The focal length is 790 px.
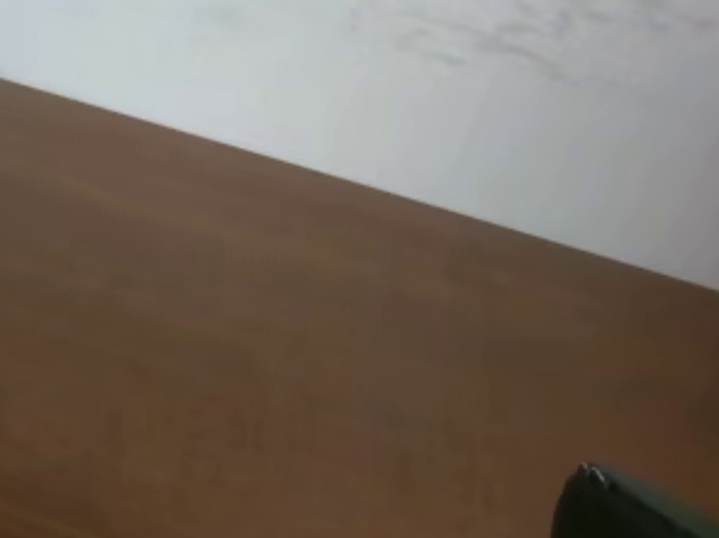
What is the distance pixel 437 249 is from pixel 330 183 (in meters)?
0.10

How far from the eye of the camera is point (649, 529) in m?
0.09

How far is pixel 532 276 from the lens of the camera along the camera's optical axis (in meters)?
0.61

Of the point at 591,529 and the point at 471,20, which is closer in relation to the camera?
the point at 591,529

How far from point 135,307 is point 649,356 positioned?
0.34 m

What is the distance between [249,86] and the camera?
607 millimetres

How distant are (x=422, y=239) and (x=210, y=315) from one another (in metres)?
0.22

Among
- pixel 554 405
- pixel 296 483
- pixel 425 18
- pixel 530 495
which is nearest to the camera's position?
pixel 296 483

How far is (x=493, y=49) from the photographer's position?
0.60 m

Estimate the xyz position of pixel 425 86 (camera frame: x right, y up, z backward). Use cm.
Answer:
(4.8, 13.9, -61.3)

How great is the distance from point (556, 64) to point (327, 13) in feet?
0.56

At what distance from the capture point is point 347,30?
0.59 m

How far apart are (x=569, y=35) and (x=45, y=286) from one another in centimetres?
41.3

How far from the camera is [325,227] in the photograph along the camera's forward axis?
0.56 m

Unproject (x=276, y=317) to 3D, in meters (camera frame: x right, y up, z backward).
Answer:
(-0.047, -0.027, -0.449)

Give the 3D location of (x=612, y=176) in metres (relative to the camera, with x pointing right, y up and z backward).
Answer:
(0.188, 0.073, -0.654)

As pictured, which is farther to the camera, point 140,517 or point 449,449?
point 449,449

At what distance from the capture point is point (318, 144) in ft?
2.08

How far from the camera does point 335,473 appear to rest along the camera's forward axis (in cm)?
36.5

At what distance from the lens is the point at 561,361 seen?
0.52 m

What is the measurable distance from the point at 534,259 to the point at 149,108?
1.044 feet

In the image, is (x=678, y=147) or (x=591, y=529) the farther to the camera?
(x=678, y=147)

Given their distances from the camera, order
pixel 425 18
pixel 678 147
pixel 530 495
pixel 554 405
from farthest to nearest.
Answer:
pixel 678 147 → pixel 425 18 → pixel 554 405 → pixel 530 495
